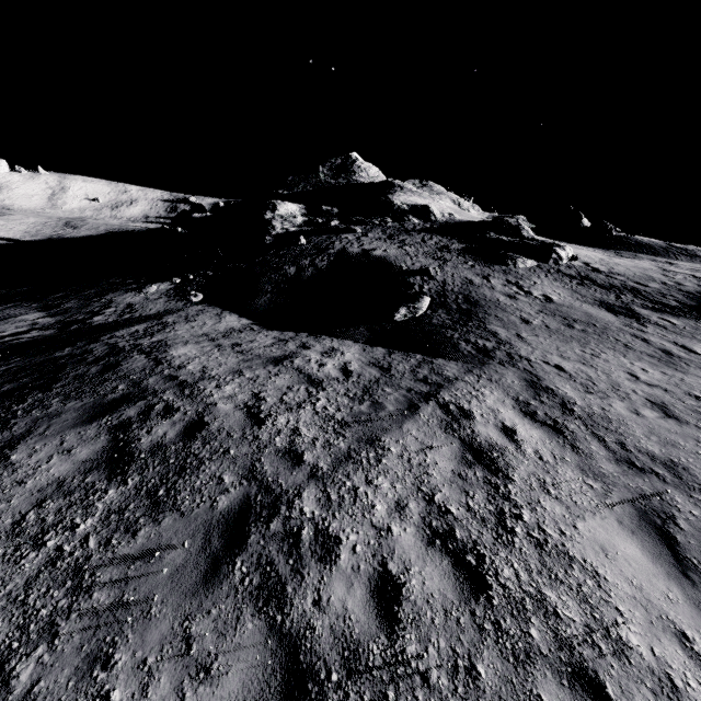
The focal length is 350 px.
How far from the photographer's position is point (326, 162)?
48594 mm

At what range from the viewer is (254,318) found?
15.8m

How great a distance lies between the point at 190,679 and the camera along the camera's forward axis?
10.1ft

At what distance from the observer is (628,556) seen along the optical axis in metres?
4.59

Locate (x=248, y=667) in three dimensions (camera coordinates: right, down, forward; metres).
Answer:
(-0.93, 2.87, 3.17)

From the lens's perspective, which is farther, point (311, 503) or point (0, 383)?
point (0, 383)

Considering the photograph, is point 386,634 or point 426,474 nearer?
point 386,634

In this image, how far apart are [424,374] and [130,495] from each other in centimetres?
662

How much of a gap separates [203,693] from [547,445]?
6.21 metres

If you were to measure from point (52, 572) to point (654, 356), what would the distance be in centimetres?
1467

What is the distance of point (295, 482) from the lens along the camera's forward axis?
504 centimetres

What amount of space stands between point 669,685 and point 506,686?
1.63 m

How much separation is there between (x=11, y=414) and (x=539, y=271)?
23827mm

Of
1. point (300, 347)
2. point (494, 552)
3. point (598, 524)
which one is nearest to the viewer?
point (494, 552)

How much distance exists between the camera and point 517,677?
3.27 m

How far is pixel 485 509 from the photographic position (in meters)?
4.97

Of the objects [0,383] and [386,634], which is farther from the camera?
[0,383]

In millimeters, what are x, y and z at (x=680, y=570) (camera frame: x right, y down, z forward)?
(4229, 2812, 4488)

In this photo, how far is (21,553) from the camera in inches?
157

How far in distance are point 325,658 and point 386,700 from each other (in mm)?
607

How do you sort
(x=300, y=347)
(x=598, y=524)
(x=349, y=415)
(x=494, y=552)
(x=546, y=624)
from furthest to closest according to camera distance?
(x=300, y=347), (x=349, y=415), (x=598, y=524), (x=494, y=552), (x=546, y=624)

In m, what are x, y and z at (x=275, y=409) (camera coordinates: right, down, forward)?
(-1.48, 1.15, 6.90)

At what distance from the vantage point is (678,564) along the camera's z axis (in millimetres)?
4551
